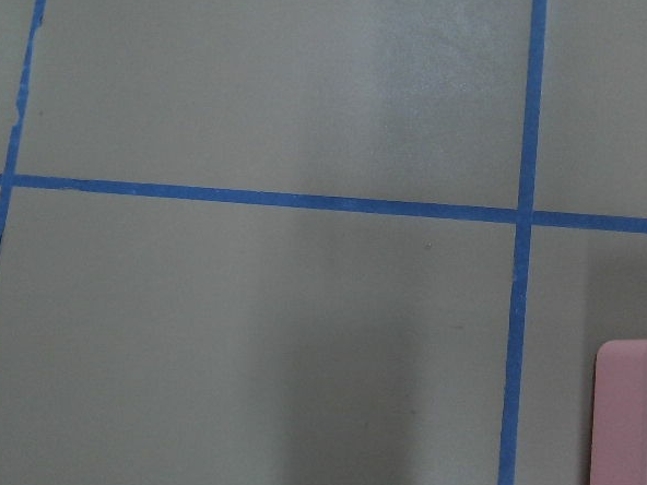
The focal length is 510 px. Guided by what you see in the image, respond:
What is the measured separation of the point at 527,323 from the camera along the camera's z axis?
0.332 meters

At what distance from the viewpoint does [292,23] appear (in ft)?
1.270

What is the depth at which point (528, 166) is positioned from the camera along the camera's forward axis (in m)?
0.344

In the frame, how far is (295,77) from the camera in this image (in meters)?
0.381

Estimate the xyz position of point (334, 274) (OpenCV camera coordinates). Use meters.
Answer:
(0.008, 0.023, 0.357)

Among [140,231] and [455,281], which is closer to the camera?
[455,281]

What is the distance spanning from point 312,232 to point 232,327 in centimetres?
9.0

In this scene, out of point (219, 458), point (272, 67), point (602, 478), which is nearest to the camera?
point (602, 478)

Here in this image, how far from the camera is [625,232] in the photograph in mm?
328

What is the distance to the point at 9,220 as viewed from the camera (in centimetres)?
40.9

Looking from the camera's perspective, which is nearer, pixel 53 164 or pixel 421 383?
pixel 421 383

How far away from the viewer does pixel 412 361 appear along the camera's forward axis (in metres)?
0.341

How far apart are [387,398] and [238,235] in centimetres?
15.7

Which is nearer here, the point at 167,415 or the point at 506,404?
the point at 506,404

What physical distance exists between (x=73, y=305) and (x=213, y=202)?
0.134 meters

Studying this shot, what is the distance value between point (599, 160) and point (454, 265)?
12.0cm

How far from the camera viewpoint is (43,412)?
15.12 inches

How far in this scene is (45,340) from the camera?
1.282ft

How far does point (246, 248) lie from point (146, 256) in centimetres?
7.8

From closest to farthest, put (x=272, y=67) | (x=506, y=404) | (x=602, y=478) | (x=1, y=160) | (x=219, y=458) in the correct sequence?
(x=602, y=478)
(x=506, y=404)
(x=219, y=458)
(x=272, y=67)
(x=1, y=160)

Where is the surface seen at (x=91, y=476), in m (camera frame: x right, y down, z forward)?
(-0.170, 0.171, 0.371)

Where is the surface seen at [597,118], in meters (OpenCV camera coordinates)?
(0.186, -0.084, 0.340)

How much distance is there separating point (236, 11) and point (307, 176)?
14.5cm
